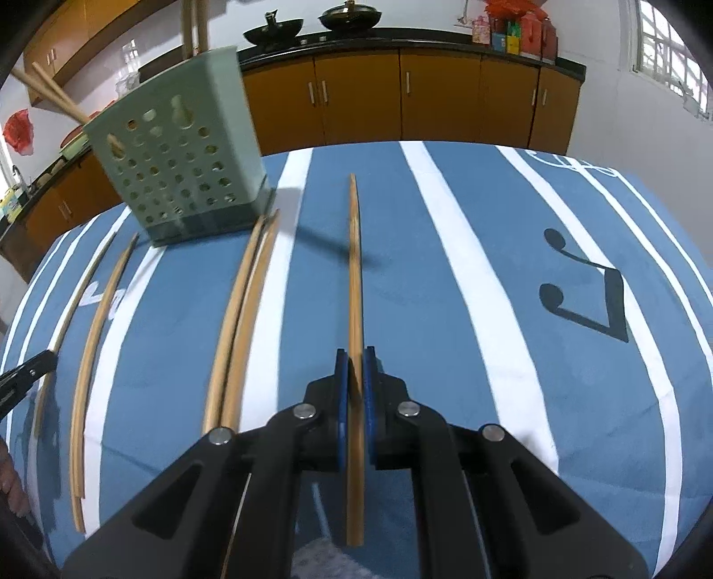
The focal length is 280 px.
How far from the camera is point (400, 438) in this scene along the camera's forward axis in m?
0.070

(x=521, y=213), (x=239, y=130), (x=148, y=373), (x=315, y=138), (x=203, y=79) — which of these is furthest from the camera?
(x=315, y=138)

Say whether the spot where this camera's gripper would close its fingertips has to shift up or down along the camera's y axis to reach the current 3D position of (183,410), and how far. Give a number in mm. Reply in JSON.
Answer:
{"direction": "down", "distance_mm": 30}

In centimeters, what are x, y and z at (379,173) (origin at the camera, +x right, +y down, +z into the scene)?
(2.3, -11.2, 24.7)

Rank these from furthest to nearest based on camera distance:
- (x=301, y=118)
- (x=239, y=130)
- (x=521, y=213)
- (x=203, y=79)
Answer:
(x=301, y=118), (x=521, y=213), (x=239, y=130), (x=203, y=79)

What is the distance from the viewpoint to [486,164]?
25.9 cm

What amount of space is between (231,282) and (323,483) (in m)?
0.138

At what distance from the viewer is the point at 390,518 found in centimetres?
8.4

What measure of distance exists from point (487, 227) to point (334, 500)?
0.667ft

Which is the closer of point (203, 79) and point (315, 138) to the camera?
point (203, 79)

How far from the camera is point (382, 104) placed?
1074 millimetres

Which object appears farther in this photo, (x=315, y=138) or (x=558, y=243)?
(x=315, y=138)

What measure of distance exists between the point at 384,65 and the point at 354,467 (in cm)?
136.2

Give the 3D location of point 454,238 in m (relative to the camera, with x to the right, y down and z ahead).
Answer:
(0.071, -0.037, 0.184)

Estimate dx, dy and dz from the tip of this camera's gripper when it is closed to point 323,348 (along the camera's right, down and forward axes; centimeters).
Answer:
(-1.8, -0.7, 1.0)

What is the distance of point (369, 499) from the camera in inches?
3.58

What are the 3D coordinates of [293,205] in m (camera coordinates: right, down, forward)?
(-0.053, -0.073, 0.224)

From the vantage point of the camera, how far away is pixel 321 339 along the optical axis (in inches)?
5.63

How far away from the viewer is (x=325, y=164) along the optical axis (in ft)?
0.884

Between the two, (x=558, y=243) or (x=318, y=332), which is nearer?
(x=318, y=332)

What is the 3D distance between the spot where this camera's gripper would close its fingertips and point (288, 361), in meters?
0.037

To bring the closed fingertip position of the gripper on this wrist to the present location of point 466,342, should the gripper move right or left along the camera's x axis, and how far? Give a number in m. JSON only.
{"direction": "right", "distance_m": 0.057}

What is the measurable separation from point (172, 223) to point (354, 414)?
214mm

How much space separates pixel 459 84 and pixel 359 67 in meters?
0.491

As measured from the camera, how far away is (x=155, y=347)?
0.145m

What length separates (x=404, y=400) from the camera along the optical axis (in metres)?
0.085

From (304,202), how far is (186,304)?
129 mm
